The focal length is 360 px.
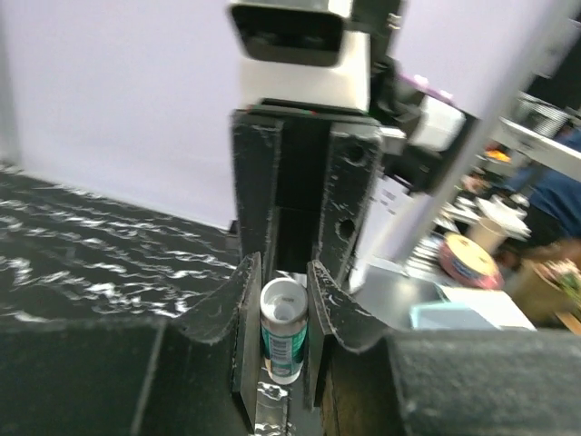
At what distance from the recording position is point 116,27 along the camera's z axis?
691mm

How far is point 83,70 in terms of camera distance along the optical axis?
737 mm

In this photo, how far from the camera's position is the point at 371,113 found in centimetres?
26.1

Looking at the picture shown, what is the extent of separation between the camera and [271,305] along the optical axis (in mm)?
131

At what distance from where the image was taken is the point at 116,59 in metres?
0.72

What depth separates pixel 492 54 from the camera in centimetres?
69.1

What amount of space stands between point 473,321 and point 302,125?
2.613ft

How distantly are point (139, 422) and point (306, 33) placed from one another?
13.2cm

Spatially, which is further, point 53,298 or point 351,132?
point 53,298

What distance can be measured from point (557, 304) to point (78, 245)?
2.67 metres

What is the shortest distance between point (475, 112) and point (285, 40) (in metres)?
0.75

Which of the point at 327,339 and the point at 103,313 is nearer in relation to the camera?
the point at 327,339

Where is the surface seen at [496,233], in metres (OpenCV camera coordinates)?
(0.583, 0.036, 1.002)

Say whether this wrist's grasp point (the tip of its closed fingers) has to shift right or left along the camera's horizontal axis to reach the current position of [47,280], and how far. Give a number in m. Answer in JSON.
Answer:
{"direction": "left", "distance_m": 0.417}

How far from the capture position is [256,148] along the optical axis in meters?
0.15

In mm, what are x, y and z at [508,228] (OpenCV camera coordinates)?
(817, 27, 1320)

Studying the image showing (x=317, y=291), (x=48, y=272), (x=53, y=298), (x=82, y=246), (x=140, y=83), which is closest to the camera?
(x=317, y=291)

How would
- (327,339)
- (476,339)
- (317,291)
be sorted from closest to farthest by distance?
(476,339) < (327,339) < (317,291)

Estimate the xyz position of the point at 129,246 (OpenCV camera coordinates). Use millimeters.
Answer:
(-332, 52, 720)

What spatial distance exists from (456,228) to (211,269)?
3.011ft

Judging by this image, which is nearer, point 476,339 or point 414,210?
point 476,339

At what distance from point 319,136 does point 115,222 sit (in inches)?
28.66

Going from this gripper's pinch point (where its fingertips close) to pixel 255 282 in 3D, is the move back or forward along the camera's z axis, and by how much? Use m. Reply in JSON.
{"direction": "back", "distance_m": 0.034}

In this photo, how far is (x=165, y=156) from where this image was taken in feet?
2.75

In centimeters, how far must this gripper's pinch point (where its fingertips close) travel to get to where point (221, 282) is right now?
59.8

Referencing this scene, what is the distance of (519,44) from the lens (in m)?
0.68

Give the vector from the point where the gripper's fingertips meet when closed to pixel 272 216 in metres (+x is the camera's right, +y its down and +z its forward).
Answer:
(-0.007, -0.021, 0.011)
